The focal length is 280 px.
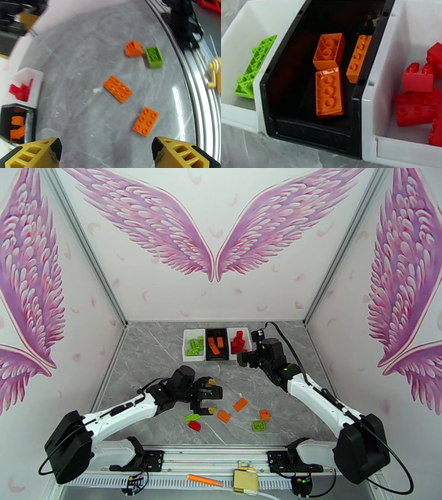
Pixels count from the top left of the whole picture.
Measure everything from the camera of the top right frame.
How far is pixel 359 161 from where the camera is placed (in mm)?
293

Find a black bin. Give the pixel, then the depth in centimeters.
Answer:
[315,69], 37.8 centimeters

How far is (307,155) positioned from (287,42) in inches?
5.27

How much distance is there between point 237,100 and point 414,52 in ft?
0.882

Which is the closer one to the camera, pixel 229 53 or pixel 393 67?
pixel 393 67

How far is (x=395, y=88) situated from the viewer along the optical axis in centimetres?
29.9

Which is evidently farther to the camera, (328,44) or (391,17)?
(328,44)

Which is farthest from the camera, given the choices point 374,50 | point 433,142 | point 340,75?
point 340,75

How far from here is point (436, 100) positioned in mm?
275

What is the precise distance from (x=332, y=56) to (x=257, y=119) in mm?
125

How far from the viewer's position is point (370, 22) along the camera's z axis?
0.345 m

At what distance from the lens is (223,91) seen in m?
0.385

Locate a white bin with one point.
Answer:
(433, 82)

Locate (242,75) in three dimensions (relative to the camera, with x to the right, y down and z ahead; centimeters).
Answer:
(-12.7, -1.3, 37.6)

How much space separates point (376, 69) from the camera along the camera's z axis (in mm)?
253

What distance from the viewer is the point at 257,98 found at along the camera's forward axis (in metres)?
0.303

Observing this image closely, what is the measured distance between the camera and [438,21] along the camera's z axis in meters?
0.298

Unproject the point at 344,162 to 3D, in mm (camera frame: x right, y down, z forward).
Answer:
(12, 87, 298)
